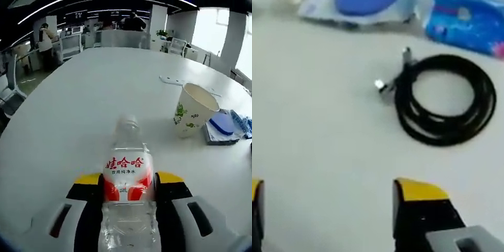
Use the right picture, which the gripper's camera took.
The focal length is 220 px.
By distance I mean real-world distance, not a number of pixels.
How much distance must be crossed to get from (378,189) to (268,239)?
0.137 meters

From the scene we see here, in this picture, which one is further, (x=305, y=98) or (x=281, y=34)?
(x=281, y=34)

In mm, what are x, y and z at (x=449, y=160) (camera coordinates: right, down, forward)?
(71, 35, 206)

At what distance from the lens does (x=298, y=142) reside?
0.244 metres

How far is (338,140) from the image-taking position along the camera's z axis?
0.776 feet

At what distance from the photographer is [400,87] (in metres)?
0.229

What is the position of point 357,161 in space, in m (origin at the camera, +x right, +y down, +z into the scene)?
(-0.019, 0.037, 0.223)

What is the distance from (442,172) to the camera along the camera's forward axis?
0.203 metres

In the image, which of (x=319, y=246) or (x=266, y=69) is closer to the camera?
(x=319, y=246)

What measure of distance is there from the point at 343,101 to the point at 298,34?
0.538 ft

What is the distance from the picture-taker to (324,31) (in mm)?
308

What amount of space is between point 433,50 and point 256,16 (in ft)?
1.266

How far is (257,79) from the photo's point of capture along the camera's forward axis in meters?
0.301

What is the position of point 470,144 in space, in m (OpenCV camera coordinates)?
(0.093, 0.021, 0.206)

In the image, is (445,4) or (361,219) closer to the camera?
(361,219)

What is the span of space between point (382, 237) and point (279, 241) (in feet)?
0.365

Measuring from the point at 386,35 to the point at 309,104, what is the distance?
13.9 centimetres

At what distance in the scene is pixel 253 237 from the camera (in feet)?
0.219

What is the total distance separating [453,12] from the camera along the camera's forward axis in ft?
0.822

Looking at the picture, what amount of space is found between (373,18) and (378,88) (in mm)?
117

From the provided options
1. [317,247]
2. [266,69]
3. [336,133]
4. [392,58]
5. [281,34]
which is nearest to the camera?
[317,247]

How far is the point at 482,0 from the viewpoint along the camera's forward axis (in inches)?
9.07

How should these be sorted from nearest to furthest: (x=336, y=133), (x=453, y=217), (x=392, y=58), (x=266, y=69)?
(x=453, y=217) → (x=336, y=133) → (x=392, y=58) → (x=266, y=69)
